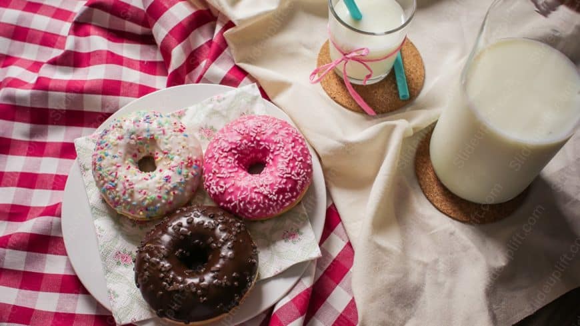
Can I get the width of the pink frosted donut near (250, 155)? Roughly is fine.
9 cm

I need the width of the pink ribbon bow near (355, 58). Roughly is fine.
8 cm

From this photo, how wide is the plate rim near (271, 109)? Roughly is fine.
21 cm

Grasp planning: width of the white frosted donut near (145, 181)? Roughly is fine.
9 cm

